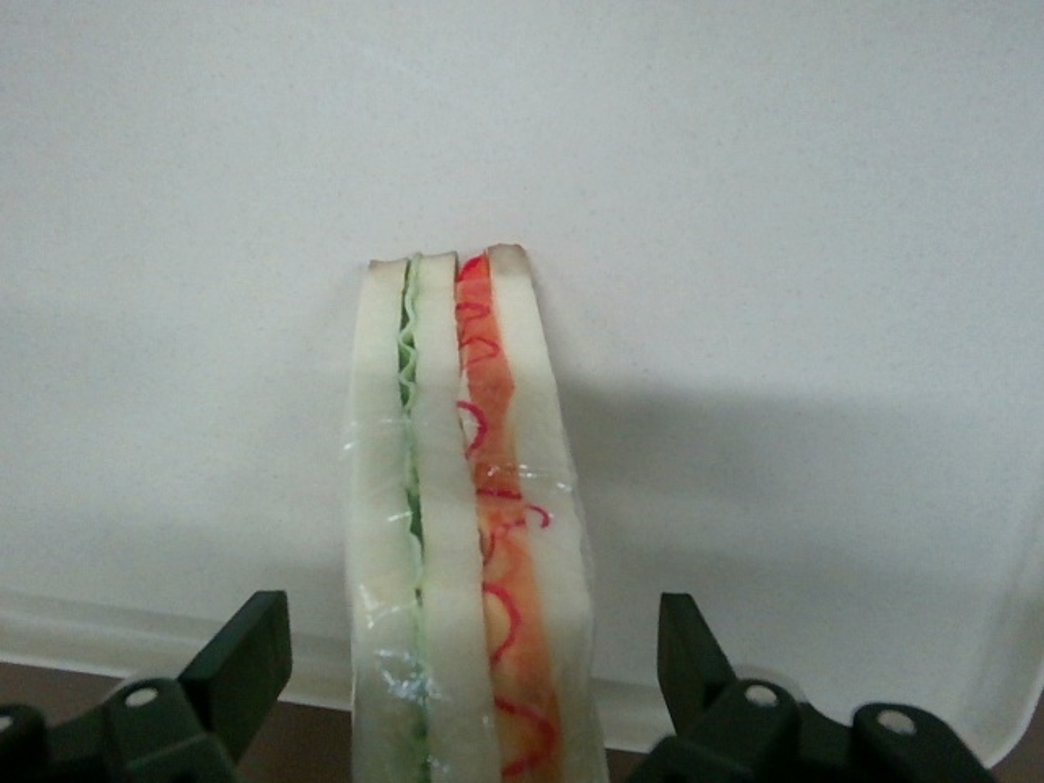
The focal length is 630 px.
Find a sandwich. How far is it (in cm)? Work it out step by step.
Pixel: (464, 540)
Endpoints: (345, 521), (583, 512)
Apparent size = √((583 − 345)² + (521 − 512)²) = 238 px
Real size ≈ 4.8 cm
Distance from the camera = focal length × real size ÷ apparent size = 630 × 4.8 ÷ 238 = 12.7 cm
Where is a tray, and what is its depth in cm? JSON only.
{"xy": [785, 247], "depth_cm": 18.6}
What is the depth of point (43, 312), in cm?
19.3
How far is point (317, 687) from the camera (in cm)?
22.0
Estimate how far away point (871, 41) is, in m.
0.17
